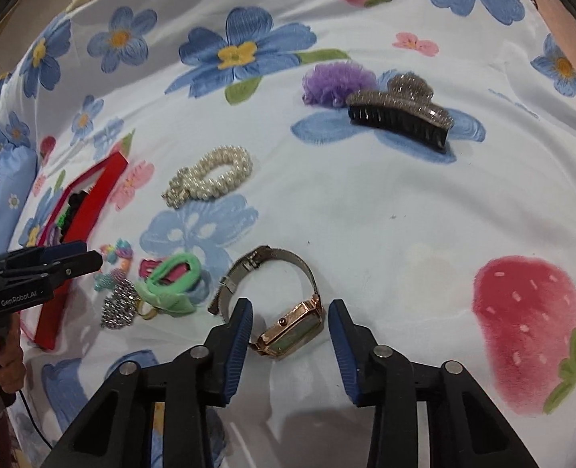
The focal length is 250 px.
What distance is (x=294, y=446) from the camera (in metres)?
0.082

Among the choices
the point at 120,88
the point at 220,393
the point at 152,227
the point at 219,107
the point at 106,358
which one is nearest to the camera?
the point at 220,393

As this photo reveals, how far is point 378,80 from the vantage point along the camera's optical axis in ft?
0.712

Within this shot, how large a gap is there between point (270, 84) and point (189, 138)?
12.3cm

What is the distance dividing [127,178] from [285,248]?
0.260 meters

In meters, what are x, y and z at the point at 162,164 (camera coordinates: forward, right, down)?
(0.250, -0.143, -0.080)

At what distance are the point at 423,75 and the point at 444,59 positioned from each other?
0.360ft

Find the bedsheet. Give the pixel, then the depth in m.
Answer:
[363, 207], 0.150 m

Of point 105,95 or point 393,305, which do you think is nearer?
point 393,305

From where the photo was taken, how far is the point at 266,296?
13.6cm

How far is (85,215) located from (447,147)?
0.388 meters

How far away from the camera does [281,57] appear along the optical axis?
0.319 meters

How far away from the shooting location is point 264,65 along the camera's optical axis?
1.034 ft

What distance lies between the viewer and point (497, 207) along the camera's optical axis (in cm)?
12.2

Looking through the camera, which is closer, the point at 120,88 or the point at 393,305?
the point at 393,305

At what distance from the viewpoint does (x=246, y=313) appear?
0.353 feet

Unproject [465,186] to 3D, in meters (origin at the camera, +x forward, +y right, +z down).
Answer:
(0.135, 0.122, -0.034)

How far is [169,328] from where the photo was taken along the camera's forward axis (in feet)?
0.458

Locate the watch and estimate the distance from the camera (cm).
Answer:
[291,332], 11.0 cm
